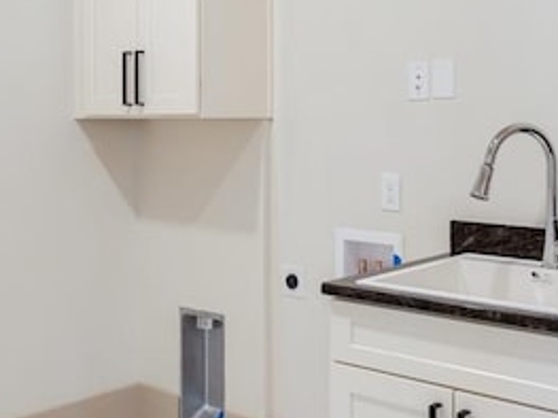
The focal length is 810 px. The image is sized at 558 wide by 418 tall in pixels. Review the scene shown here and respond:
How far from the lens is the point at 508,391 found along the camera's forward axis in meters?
1.71

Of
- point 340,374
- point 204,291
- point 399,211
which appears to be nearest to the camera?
point 340,374

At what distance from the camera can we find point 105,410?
335 centimetres

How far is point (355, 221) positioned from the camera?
2665 mm

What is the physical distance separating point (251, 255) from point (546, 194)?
1168 millimetres

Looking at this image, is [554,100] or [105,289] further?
[105,289]

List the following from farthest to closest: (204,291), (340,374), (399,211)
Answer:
1. (204,291)
2. (399,211)
3. (340,374)

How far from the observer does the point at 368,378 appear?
1.96 m

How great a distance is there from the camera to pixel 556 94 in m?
2.14

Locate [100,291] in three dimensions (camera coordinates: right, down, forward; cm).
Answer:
(-70, 32, 333)

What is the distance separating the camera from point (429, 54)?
2.41 metres

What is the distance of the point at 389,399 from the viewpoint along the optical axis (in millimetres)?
1917

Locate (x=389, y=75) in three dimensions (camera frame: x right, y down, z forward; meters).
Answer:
(0.35, -0.42, 2.52)

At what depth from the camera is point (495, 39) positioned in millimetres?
2255

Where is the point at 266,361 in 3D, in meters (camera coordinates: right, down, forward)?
(-0.04, 0.53, 2.95)

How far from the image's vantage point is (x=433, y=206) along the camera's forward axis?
2458 mm

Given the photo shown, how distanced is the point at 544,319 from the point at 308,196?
4.20 ft

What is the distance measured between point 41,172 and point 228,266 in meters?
0.78

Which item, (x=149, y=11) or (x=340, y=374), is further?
(x=149, y=11)

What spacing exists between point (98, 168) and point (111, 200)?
0.14 metres

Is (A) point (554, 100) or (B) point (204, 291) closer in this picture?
(A) point (554, 100)

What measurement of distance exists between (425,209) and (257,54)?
813 mm

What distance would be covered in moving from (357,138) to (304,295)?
59 cm
